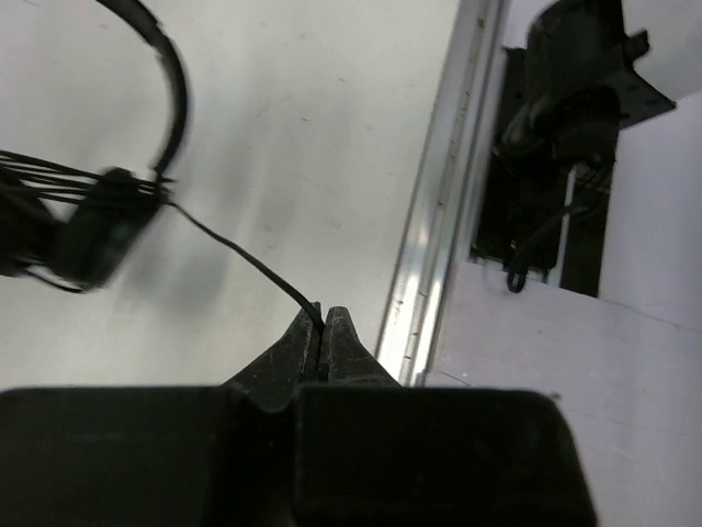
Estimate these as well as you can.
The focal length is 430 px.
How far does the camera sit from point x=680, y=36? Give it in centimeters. 19.9 centimeters
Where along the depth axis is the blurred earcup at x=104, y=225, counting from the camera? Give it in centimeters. 23.3 centimeters
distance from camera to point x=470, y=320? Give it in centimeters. 33.7 centimeters
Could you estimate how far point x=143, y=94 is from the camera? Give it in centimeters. 36.2 centimeters
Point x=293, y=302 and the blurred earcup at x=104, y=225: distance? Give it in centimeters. 14.5 centimeters
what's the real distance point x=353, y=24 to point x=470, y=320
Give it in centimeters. 28.2 centimeters
